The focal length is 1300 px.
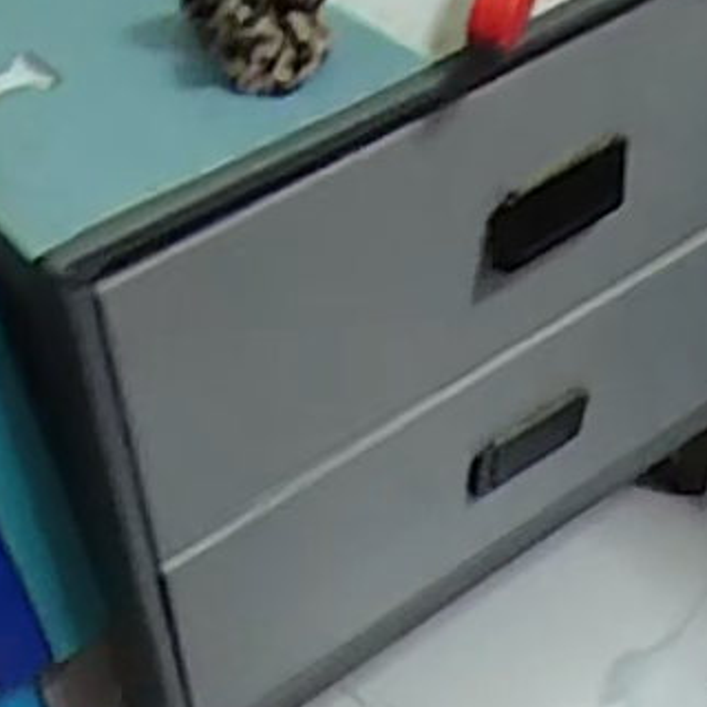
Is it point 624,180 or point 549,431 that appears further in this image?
point 549,431

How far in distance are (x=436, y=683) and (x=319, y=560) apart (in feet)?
0.896

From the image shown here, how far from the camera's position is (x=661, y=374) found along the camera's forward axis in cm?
73.7

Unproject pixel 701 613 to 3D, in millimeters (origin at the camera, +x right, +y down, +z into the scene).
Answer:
(241, 180, 906)

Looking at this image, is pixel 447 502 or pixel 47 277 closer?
pixel 47 277

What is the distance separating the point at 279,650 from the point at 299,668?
24 millimetres

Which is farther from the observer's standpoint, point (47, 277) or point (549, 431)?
point (549, 431)

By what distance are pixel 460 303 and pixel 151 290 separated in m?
0.176

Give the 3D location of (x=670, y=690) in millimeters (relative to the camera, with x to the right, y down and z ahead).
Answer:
(198, 211, 811)

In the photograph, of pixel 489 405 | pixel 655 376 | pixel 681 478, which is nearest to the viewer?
pixel 489 405

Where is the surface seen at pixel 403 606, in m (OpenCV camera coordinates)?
(0.027, 0.135, 0.686)

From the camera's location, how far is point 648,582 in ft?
2.933

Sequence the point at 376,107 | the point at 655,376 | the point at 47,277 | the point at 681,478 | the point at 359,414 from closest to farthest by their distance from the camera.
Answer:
the point at 47,277 → the point at 376,107 → the point at 359,414 → the point at 655,376 → the point at 681,478

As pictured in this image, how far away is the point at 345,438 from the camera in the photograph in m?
0.567

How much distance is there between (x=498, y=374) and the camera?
24.45 inches

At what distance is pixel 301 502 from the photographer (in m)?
0.570

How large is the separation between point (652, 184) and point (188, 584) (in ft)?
0.928

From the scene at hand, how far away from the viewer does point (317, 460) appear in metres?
0.559

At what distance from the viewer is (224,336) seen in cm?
48.9

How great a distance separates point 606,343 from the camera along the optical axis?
2.231ft

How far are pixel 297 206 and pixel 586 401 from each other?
27.7 cm

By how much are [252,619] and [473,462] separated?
0.139m

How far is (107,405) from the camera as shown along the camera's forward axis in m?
0.462
